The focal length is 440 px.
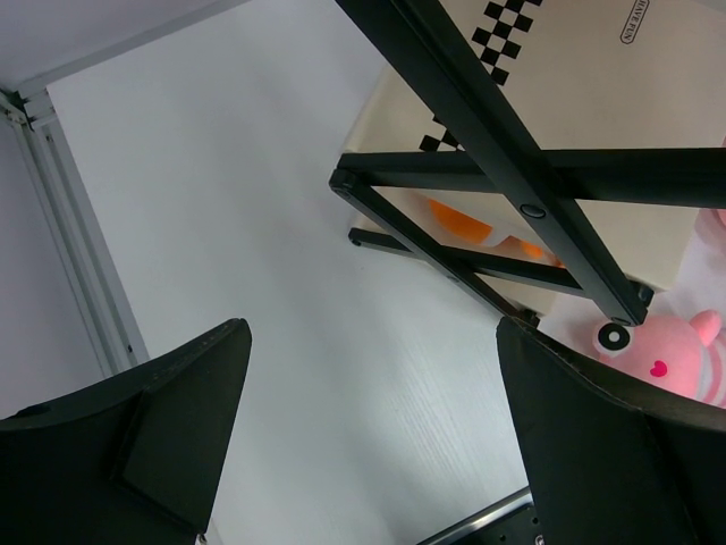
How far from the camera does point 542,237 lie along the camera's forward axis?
0.237 metres

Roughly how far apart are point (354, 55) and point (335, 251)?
265 mm

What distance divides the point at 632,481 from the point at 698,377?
0.452 metres

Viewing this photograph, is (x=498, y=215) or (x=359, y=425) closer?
(x=498, y=215)

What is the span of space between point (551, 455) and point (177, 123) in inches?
23.37

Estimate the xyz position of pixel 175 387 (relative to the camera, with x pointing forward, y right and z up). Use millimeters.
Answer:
(95, -42, -25)

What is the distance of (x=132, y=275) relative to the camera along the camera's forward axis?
53.4cm

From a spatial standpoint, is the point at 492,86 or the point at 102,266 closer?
the point at 492,86

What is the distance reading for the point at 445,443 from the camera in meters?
0.497

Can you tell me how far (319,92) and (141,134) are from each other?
0.235 metres

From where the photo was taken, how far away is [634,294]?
0.282 meters

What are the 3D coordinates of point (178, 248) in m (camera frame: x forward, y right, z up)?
(0.538, -0.232, 0.031)

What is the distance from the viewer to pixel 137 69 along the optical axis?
579mm

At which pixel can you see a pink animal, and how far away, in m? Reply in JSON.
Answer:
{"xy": [664, 358], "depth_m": 0.424}

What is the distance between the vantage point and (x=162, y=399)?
0.295 ft

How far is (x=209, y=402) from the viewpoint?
0.114 metres

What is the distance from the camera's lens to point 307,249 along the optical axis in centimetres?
53.6
